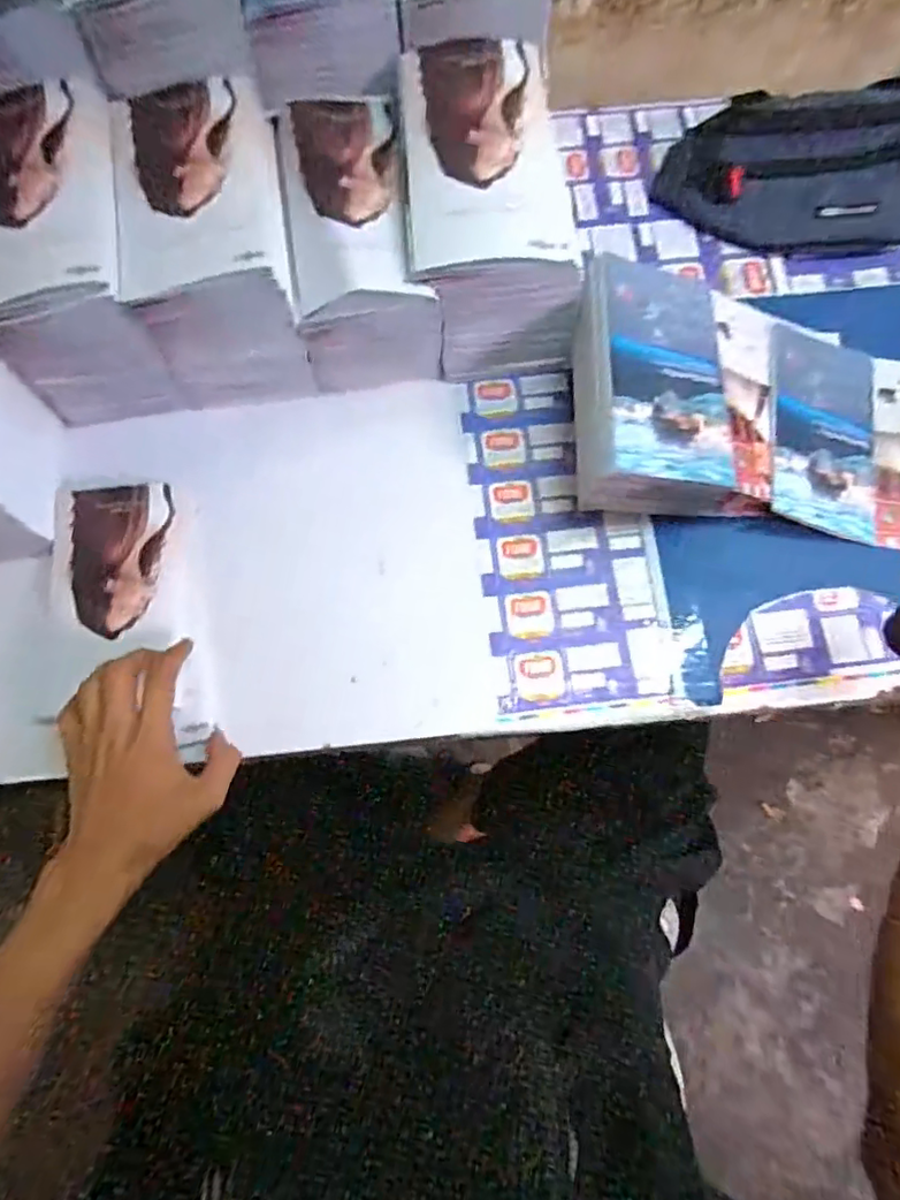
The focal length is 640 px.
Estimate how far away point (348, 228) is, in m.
0.470
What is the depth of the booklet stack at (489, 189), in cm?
51.1
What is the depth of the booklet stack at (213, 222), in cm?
50.1
